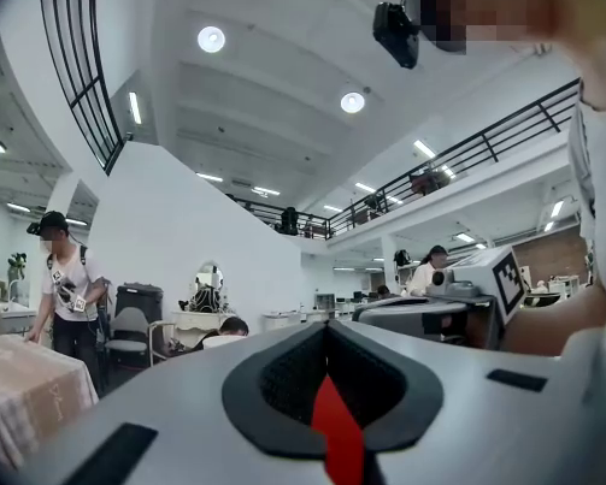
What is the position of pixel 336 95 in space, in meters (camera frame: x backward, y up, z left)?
(-3.400, 3.362, -0.680)

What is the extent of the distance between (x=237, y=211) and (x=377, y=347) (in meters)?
3.558

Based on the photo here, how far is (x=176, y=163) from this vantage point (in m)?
2.843

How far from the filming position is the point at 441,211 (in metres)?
2.749

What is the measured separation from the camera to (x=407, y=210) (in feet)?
10.842

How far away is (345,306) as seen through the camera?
6.097 meters

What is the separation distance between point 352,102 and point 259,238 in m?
3.319

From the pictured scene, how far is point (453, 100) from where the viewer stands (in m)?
2.555

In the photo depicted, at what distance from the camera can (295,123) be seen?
4206 millimetres

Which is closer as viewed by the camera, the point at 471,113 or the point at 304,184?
the point at 471,113

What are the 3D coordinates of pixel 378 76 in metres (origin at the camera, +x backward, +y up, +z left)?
(-2.750, 3.490, -1.470)

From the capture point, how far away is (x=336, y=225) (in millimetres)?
5865

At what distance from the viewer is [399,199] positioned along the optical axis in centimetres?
402.9

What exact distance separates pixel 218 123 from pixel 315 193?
11.829ft

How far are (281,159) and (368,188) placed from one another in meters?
2.984

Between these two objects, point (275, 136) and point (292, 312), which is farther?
point (275, 136)

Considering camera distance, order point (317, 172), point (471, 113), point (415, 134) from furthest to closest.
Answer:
point (317, 172) > point (415, 134) > point (471, 113)

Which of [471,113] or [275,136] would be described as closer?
[471,113]

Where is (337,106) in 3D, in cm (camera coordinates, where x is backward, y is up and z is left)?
(-366.3, 326.6, -75.5)

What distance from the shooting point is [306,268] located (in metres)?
6.138

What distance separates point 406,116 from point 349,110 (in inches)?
58.89

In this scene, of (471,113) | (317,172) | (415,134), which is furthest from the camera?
(317,172)

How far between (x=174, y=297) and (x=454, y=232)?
5.865 meters
